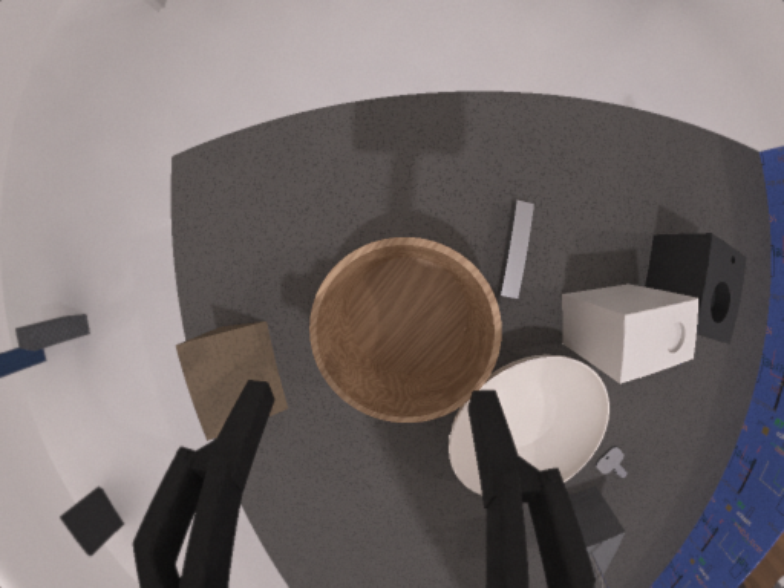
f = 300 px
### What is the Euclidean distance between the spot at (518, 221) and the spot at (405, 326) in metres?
0.10

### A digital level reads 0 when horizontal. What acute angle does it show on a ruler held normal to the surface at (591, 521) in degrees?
0

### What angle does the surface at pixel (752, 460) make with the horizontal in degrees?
90

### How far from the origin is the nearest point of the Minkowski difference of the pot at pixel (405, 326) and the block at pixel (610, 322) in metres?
0.06

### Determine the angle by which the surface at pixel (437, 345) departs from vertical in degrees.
90

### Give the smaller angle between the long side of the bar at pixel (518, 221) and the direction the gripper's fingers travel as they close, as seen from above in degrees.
82

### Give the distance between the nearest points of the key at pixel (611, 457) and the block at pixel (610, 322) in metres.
0.11

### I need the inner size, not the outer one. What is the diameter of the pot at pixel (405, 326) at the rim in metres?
0.09

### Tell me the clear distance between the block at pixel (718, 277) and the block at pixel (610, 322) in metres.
0.01

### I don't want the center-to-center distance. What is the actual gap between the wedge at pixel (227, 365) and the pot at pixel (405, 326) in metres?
0.06

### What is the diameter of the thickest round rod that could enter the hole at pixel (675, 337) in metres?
0.02

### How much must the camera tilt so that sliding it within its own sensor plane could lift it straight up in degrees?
81

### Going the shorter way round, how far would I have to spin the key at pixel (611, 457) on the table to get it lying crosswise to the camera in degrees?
42

